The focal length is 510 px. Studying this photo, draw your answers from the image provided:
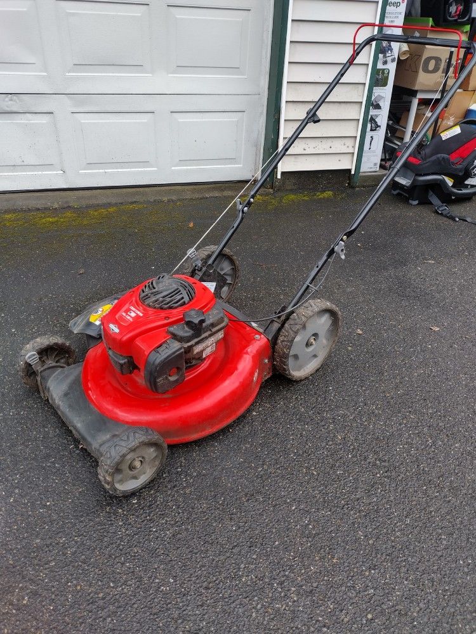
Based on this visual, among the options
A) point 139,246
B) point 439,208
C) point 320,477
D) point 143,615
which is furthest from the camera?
point 439,208

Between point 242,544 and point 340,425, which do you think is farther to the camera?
point 340,425

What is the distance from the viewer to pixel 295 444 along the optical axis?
197 centimetres

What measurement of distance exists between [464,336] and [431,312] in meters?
0.25

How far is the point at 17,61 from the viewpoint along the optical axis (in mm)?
3480

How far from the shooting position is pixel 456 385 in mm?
2295

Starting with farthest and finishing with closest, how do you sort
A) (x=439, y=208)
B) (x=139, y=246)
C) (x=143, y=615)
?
(x=439, y=208) > (x=139, y=246) > (x=143, y=615)

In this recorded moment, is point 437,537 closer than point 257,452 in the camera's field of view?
Yes

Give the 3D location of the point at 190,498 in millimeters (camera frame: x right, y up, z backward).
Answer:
(-164, -622, -1748)

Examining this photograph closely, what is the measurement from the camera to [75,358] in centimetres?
216

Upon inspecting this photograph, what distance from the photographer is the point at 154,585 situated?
4.88 ft

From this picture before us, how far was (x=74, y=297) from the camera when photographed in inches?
112

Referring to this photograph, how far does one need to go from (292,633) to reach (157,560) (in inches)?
17.4

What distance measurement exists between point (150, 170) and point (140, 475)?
2.93 meters

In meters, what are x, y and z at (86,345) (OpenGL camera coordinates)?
(-0.72, -0.14, -2.45)

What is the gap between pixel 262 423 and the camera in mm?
2051

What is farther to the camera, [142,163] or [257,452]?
[142,163]

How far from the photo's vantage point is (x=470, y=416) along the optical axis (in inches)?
83.7

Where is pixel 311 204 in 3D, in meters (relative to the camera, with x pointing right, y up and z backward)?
(0.59, 0.91, -4.12)

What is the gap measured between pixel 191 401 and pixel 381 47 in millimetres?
3514

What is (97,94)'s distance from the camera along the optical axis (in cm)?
370

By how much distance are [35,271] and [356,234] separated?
7.27 ft

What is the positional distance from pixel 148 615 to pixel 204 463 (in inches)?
22.0
